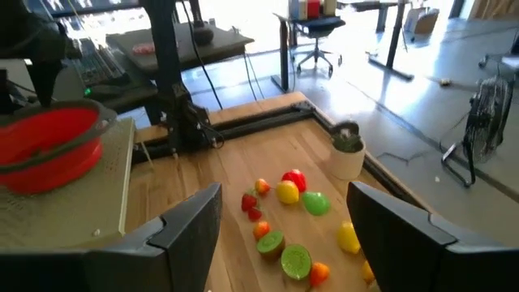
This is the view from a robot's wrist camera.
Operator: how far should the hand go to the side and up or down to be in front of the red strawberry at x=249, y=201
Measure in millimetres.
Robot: Slide 42mm to the left and 236mm down.
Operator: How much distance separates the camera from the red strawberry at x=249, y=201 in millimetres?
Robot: The red strawberry at x=249, y=201 sits about 531mm away.
